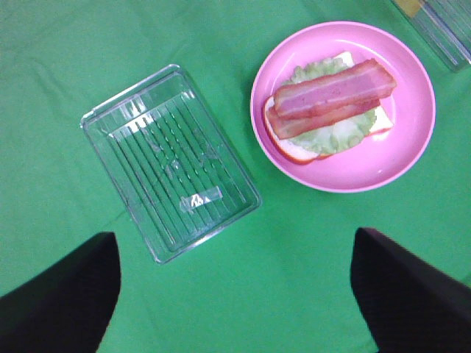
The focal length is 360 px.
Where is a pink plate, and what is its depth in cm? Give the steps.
Location: (363, 168)
Edges: (251, 107), (435, 107)
Span in the image = 435 - 251 = 184 px
Real span ≈ 20.8 cm
Distance from the camera = focal length × real span / span in the image = 360 × 20.8 / 184 = 40.7 cm
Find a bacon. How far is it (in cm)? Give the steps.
Location: (365, 82)
Edges: (275, 107), (389, 75)
Span in the image = √((389 - 275)² + (107 - 75)²) = 118 px
Real span ≈ 13.4 cm
Distance from the camera = focal length × real span / span in the image = 360 × 13.4 / 118 = 40.9 cm
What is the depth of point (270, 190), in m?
0.440
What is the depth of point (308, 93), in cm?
42.2
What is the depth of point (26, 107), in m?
0.473
